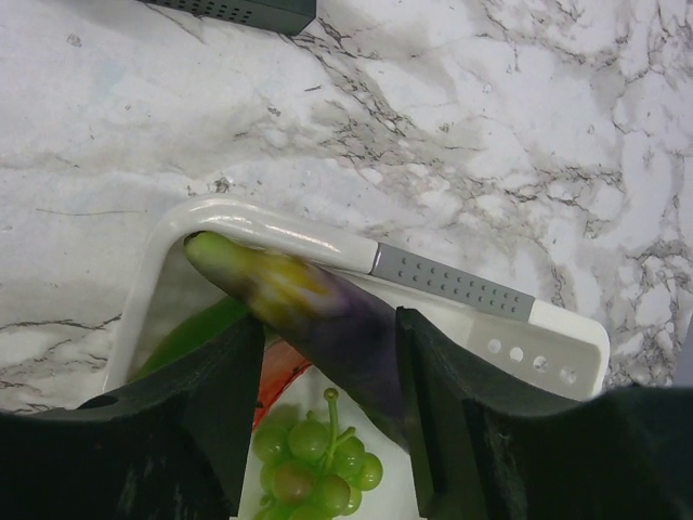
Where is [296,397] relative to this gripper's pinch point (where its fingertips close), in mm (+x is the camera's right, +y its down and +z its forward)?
(-22, 50, 70)

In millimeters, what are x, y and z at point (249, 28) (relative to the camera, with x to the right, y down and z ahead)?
(-44, -104, 186)

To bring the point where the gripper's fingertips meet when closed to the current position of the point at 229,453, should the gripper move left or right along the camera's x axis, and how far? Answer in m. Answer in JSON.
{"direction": "left", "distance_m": 0.024}

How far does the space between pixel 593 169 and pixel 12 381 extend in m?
0.363

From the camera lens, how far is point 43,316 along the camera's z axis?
0.166 meters

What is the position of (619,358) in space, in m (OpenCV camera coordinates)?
(0.233, 0.082, 0.362)

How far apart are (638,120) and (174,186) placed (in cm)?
34.3

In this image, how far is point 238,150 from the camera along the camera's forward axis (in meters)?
0.191

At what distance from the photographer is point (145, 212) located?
0.178 m

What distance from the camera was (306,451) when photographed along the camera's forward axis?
0.648 feet

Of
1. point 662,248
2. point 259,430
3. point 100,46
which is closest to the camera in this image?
point 100,46

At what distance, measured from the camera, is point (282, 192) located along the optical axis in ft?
0.668

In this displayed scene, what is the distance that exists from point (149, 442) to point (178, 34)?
16.8cm

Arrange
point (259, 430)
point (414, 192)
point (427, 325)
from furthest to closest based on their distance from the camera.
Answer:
point (414, 192) → point (259, 430) → point (427, 325)

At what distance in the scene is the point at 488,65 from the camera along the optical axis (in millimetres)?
251

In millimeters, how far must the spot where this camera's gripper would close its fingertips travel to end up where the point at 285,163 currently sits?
89

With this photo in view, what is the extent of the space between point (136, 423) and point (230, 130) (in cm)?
15.3

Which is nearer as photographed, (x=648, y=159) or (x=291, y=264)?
(x=291, y=264)

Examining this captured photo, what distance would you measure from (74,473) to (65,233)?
0.143 metres

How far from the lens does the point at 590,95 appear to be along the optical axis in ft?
0.975

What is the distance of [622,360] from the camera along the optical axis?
36.4 cm

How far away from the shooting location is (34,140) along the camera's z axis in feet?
0.514

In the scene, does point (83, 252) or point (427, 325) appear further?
point (83, 252)

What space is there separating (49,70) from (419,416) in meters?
0.178

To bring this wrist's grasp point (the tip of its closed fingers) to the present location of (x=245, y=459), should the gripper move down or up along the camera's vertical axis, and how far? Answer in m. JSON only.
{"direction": "down", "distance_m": 0.037}

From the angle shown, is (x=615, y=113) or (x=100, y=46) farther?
(x=615, y=113)

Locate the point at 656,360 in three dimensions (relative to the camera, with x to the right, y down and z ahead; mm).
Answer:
(287, 91, 392)
